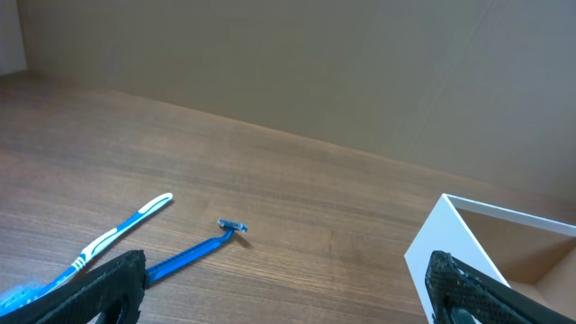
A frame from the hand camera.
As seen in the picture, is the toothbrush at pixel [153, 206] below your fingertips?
No.
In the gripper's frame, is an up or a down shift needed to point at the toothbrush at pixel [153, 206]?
Shift down.
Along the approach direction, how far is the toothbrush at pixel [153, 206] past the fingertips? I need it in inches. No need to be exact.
Close to 8 inches.
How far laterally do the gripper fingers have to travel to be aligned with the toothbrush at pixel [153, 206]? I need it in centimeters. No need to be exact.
16 centimeters to the left, approximately.
